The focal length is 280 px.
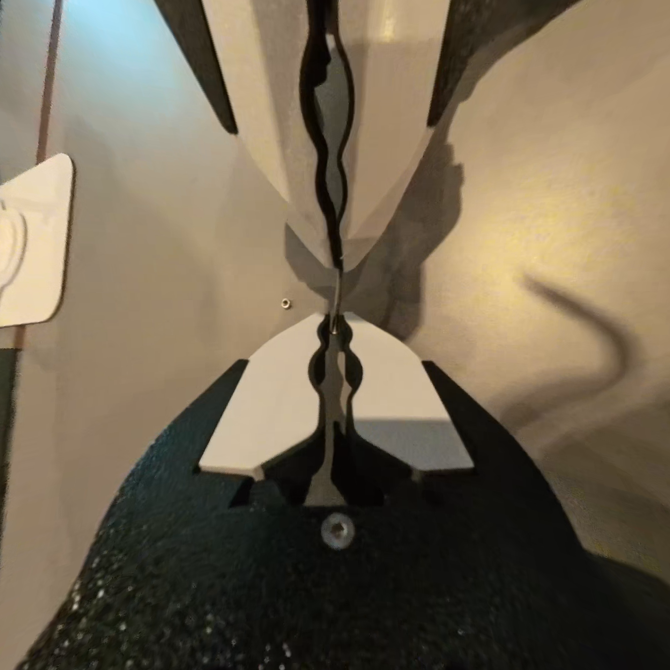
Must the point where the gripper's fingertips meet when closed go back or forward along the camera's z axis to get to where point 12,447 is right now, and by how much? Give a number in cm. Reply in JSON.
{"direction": "forward", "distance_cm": 12.7}

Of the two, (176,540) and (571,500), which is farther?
(571,500)

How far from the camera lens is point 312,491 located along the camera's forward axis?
14.6cm

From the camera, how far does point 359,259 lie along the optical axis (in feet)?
0.378

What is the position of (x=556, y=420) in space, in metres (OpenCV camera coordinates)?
(0.086, 0.033, 0.109)

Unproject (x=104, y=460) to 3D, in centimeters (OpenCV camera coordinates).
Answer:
(-17.6, 9.5, 21.4)

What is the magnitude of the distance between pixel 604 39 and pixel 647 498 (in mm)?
178

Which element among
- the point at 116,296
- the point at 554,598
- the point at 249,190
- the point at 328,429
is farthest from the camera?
the point at 116,296

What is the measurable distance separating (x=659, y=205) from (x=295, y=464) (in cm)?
15.5

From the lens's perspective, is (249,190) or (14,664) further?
(14,664)

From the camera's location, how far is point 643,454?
0.322ft

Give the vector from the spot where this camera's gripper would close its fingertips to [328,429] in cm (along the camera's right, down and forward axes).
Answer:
(-0.3, 5.8, 0.2)

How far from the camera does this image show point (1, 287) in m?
0.300

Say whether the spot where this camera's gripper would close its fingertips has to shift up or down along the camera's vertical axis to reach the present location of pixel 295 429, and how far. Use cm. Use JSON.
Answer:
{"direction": "down", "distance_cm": 3.3}

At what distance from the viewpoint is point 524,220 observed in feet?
0.394

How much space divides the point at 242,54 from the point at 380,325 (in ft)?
0.350

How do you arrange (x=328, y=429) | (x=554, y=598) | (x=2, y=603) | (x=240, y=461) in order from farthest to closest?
(x=2, y=603) > (x=328, y=429) > (x=240, y=461) > (x=554, y=598)

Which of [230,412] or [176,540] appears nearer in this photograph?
[176,540]

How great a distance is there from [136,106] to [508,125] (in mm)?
294

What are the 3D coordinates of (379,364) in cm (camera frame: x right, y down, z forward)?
(1.5, 1.0, 9.4)

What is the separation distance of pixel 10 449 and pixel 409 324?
0.402 metres

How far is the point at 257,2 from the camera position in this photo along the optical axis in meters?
0.069

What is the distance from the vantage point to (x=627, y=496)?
98 mm

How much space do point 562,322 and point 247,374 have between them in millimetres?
121

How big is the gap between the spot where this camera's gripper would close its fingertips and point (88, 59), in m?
0.395

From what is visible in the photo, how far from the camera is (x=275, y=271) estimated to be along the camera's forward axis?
6.65 inches

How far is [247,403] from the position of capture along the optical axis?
3.13 inches
